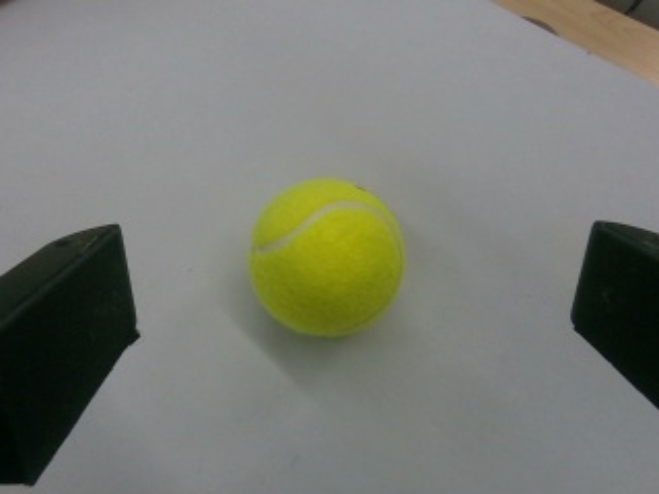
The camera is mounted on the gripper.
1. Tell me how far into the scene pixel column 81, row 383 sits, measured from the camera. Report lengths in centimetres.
7.1 centimetres
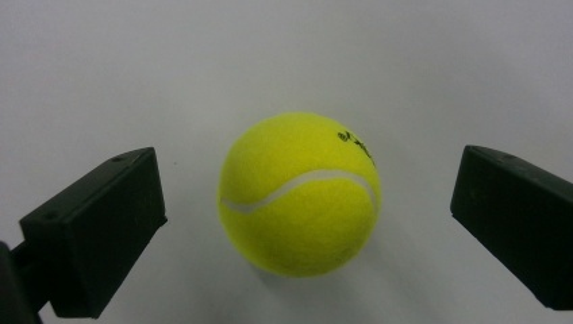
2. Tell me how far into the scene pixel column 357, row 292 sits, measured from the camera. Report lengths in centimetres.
15.2 centimetres
